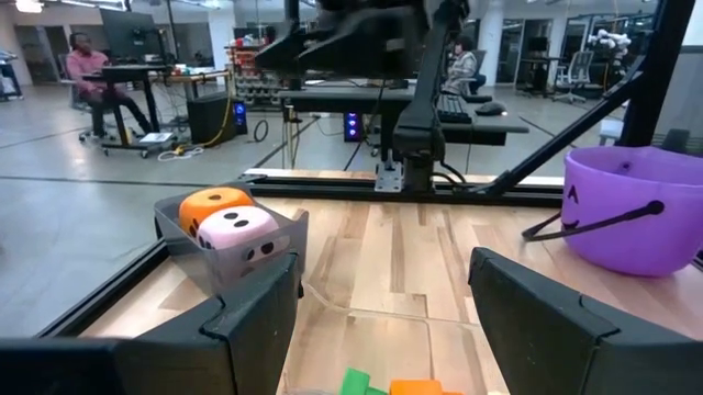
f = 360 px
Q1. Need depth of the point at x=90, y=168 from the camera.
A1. about 357 centimetres

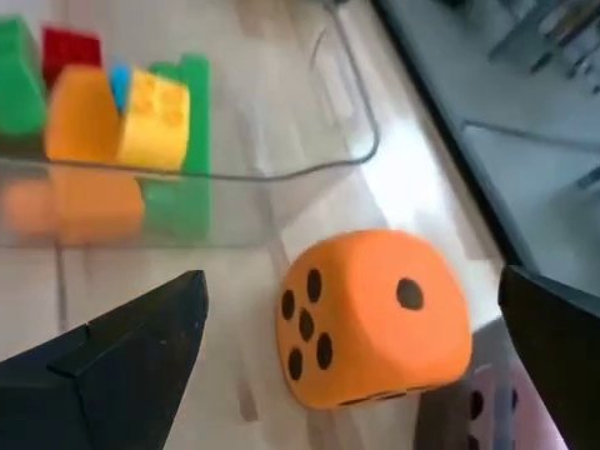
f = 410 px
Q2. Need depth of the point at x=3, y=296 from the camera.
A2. about 20 centimetres

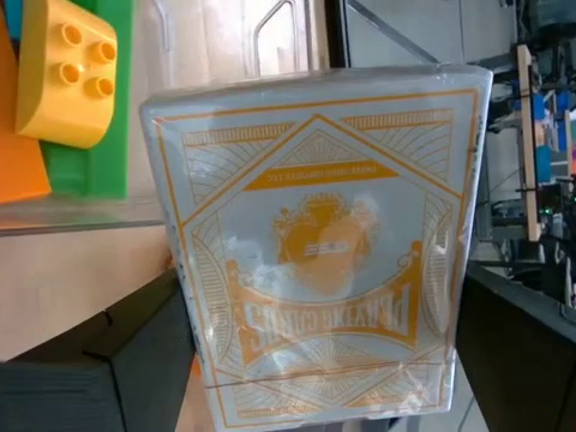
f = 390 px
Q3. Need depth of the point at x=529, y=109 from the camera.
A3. about 243 centimetres

